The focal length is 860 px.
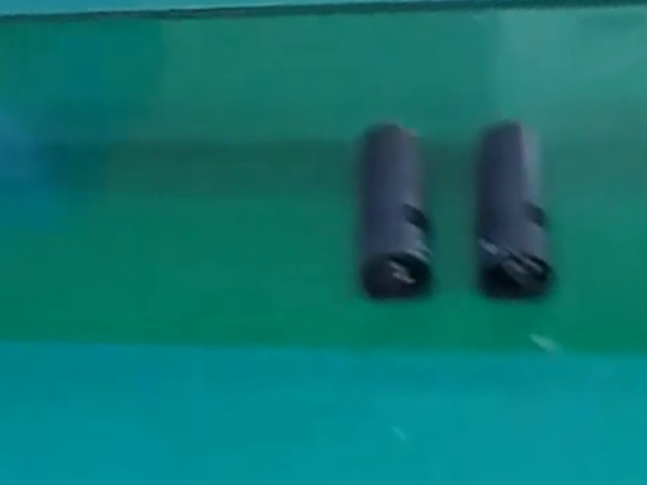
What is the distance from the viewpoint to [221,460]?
0.665m

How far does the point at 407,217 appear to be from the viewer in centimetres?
66.5

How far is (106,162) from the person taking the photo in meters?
1.266

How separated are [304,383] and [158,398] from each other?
11.2cm

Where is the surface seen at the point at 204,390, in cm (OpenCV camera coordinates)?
(-9.0, 11.2, 65.4)

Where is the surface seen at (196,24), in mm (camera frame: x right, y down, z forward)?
(-156, -268, 1063)

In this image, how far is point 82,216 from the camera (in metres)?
1.317

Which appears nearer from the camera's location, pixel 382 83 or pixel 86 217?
pixel 382 83

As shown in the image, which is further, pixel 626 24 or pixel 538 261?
pixel 626 24

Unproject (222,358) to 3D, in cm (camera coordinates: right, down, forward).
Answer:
(-7.6, 8.8, 65.0)

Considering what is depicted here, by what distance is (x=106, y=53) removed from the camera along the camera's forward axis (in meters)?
1.085

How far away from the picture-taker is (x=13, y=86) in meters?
1.174

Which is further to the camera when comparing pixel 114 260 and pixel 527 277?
pixel 114 260

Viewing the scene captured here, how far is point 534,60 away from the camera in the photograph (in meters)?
1.050

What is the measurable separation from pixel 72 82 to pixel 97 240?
255 mm

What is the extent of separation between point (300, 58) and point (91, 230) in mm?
441

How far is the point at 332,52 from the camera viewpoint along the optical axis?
109.1 centimetres

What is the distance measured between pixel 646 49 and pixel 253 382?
0.666 m

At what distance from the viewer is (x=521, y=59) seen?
1.059 meters

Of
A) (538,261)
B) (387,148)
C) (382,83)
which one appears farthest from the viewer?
(382,83)

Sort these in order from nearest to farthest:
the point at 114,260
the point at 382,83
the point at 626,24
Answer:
the point at 626,24
the point at 382,83
the point at 114,260

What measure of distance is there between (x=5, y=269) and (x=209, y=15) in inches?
24.38

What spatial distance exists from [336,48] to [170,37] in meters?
0.216
